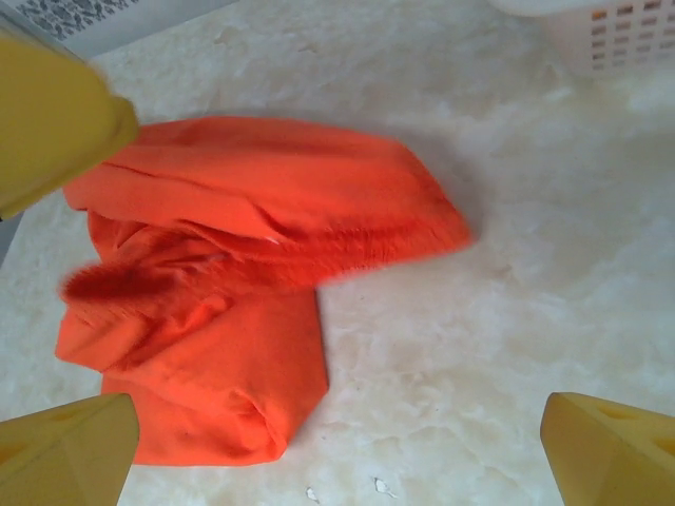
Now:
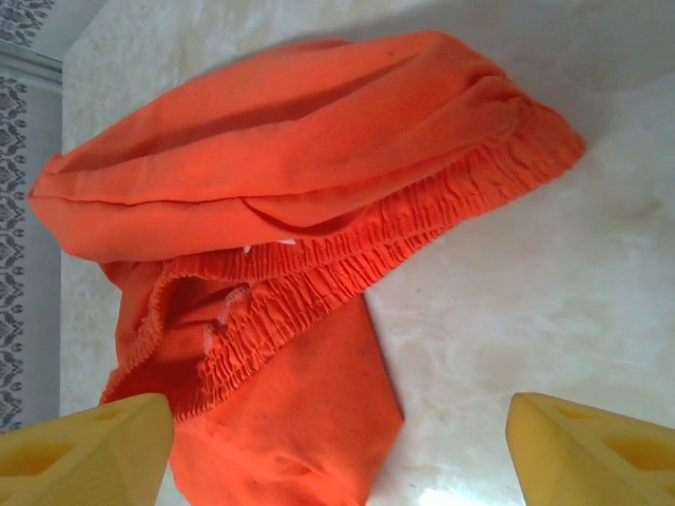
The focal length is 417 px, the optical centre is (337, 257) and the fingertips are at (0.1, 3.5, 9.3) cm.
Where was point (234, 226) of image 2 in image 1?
[236, 213]
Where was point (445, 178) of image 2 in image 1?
[392, 234]
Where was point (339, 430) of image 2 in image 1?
[282, 383]
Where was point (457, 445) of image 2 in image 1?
[365, 408]
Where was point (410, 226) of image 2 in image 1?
[363, 256]
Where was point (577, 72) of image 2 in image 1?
[483, 187]
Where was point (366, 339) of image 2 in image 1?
[313, 326]
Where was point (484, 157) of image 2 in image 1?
[419, 228]
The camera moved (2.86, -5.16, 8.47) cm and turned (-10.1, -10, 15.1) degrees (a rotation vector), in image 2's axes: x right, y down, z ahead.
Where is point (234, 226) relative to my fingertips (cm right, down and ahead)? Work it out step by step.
Match in image 1: (236, 213)
Lens distortion: small
Corrected for the turn = (236, 213) rotated by (10.1, 10, -15.1) degrees = (291, 158)
Shift in y = 158 − 226 = -68 px
Pixels from centre = 158 − 257 = -99 px
Depth = (focal length × move down − pixels from centre × move ahead) / shift = (417 × (-5.16) − (-99) × 8.47) / (-68) = (-2151.72 − (-838.53)) / (-68) = -1313.19 / (-68) = 19.3 cm
Right of the camera = (x − centre x) × depth / focal length = (234 − 337) × 19.3 / 417 = -4.8 cm
Down from the camera = (y − centre y) × depth / focal length = (226 − 257) × 19.3 / 417 = -1.4 cm
From the fingertips = (right, down, depth) − fingertips = (-4.8, -1.4, 19.3) − (0.1, 3.5, 9.3) = (-4.9, -4.9, 10.0) cm
If I closed now, would that point be between the fingertips? no
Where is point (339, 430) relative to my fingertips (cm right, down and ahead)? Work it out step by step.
Match in image 1: (282, 383)
Lens distortion: small
Corrected for the turn = (282, 383) rotated by (10.1, 10, -15.1) degrees = (379, 307)
Shift in y = 307 − 430 = -123 px
Pixels from centre = 307 − 257 = 50 px
Depth = (focal length × move down − pixels from centre × move ahead) / shift = (417 × (-5.16) − 50 × 8.47) / (-123) = (-2151.72 − 423.5) / (-123) = -2575.22 / (-123) = 20.9 cm
Right of the camera = (x − centre x) × depth / focal length = (339 − 337) × 20.9 / 417 = 0.1 cm
Down from the camera = (y − centre y) × depth / focal length = (430 − 257) × 20.9 / 417 = 8.7 cm
From the fingertips = (right, down, depth) − fingertips = (0.1, 8.7, 20.9) − (0.1, 3.5, 9.3) = (0.0, 5.2, 11.6) cm
If I closed now, would that point be between the fingertips? no
